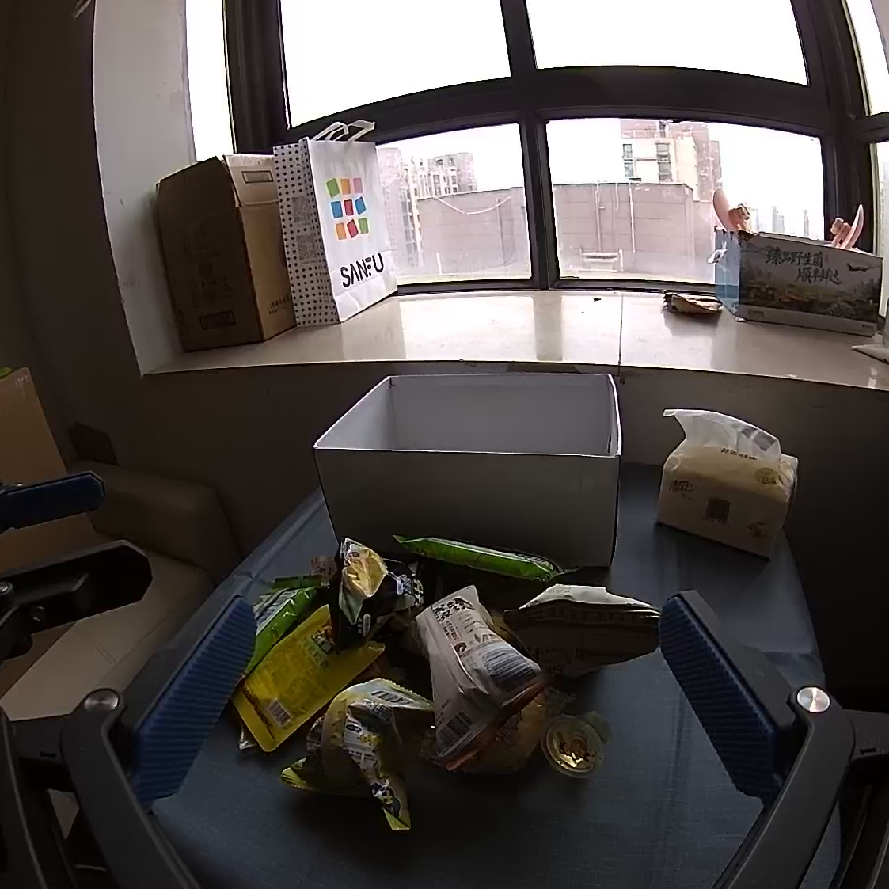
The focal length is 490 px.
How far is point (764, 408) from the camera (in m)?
0.505
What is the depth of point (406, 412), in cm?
64.1
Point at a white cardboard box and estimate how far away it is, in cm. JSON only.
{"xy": [507, 461], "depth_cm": 41.2}
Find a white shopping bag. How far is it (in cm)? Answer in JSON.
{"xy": [336, 237], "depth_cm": 92.1}
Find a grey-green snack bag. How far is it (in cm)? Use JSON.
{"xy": [516, 565], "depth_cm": 36.8}
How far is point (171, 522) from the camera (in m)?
0.889
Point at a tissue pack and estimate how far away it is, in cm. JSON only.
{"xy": [727, 483], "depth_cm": 41.0}
